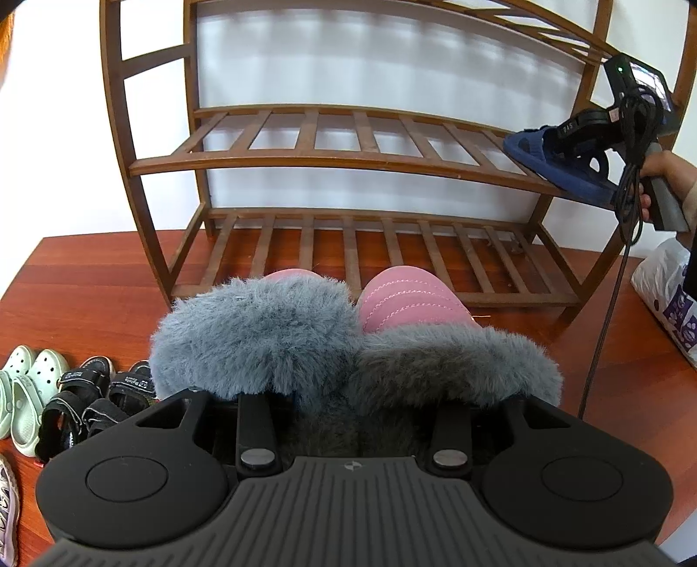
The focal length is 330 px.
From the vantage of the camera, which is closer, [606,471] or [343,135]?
[606,471]

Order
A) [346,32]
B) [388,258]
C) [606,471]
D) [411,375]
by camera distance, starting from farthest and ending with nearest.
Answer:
[388,258] → [346,32] → [411,375] → [606,471]

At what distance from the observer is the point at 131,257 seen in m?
0.520

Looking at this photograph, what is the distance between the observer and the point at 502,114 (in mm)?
470

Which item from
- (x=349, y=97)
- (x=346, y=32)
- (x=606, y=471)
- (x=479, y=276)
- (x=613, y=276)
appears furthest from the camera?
(x=613, y=276)

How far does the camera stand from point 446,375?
0.081m

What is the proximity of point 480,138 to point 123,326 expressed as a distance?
66.4cm

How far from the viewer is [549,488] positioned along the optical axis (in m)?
0.045

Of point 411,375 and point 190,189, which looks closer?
point 411,375

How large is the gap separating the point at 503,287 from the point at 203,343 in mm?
566

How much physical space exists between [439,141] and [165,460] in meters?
0.566

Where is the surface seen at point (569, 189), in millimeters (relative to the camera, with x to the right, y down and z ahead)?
(259, -117, 322)

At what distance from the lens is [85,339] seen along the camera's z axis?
382 mm

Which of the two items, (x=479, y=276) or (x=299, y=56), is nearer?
(x=299, y=56)

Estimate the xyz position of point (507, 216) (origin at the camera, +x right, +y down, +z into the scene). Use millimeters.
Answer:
(320, -148, 625)

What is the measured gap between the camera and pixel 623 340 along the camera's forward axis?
49.1 cm

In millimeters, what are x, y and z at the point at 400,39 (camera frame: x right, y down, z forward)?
(68, -368, 383)

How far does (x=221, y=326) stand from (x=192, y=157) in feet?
0.885

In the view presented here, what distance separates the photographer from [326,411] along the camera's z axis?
0.282 feet

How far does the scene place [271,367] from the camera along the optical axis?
0.271ft

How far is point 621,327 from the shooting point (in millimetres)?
518

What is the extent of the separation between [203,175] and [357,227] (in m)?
0.305

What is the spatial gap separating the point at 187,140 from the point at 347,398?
369 mm
